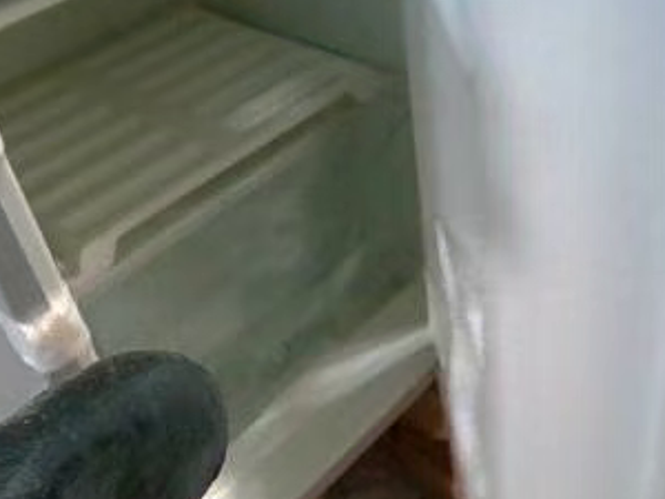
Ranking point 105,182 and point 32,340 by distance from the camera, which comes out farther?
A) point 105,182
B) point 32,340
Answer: A) point 105,182
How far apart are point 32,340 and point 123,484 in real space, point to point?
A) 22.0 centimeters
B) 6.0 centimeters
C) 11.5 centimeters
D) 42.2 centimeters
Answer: D) 42.2 centimeters
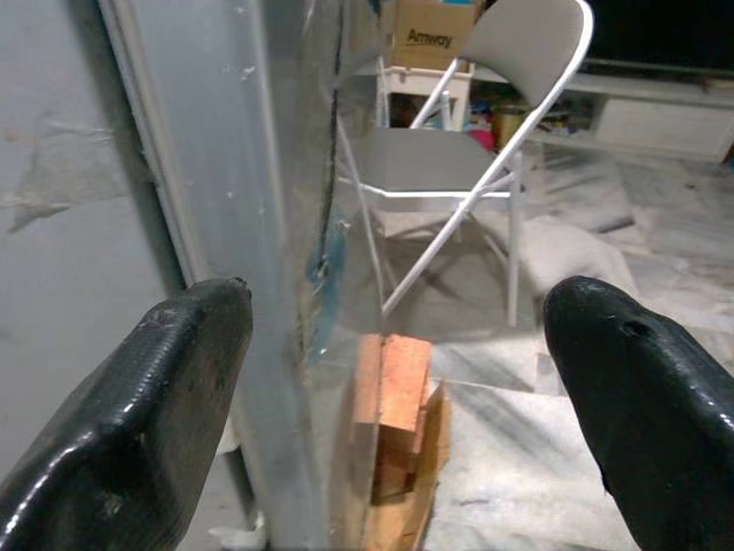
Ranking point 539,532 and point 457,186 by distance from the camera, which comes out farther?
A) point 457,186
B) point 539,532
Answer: A) point 457,186
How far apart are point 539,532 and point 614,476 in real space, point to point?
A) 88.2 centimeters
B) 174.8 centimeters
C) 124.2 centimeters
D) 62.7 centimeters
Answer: A) 88.2 centimeters
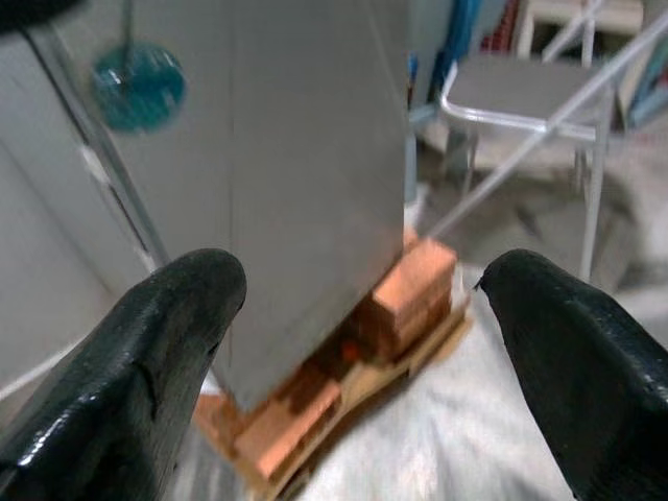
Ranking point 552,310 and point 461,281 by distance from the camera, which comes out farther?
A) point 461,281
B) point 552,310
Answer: A) point 461,281
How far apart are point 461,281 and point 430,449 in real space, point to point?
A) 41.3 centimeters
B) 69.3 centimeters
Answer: A) 41.3 centimeters
